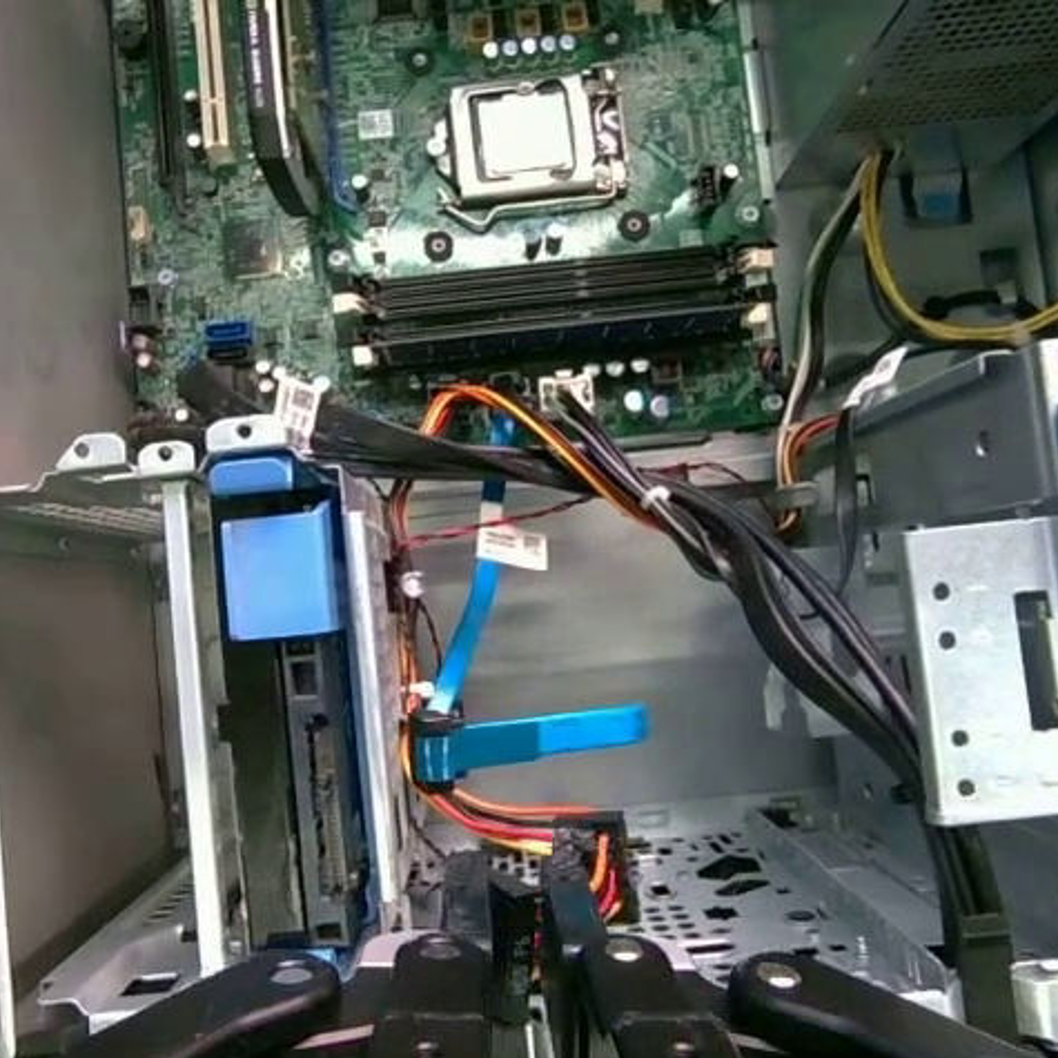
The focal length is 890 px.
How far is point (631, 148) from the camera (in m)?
0.335
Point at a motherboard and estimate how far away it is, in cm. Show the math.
Position in the image: (397, 199)
Edge pixels: (128, 219), (769, 219)
Size in the image = 769 - 128 = 641 px
Actual size ≈ 24.3 cm
Distance = focal length × actual size / size in the image = 890 × 24.3 / 641 = 33.7 cm
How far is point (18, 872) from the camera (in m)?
0.217
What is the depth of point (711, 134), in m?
0.335
